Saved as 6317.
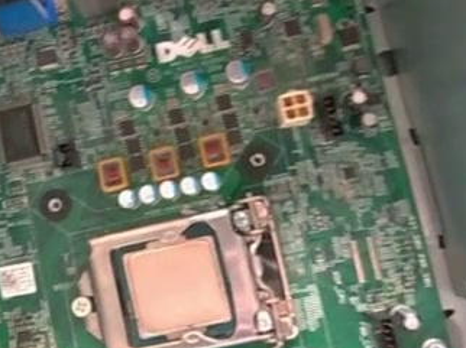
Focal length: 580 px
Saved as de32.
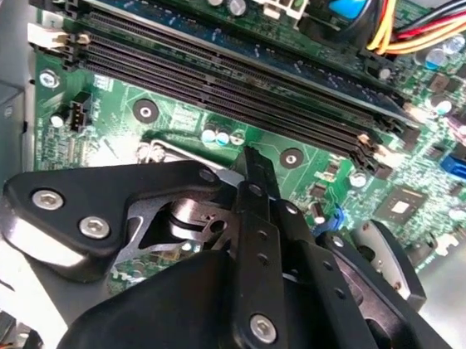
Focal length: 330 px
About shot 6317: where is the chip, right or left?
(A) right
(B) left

B

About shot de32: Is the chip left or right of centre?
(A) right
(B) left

A

